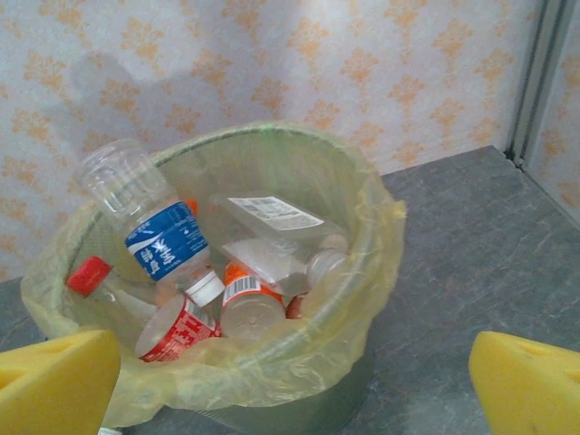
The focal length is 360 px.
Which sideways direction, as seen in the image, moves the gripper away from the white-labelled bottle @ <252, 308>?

Right

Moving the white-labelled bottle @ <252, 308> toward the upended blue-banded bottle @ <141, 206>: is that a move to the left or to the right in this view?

Left

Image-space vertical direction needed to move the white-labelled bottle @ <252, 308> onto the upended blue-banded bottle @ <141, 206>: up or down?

Up

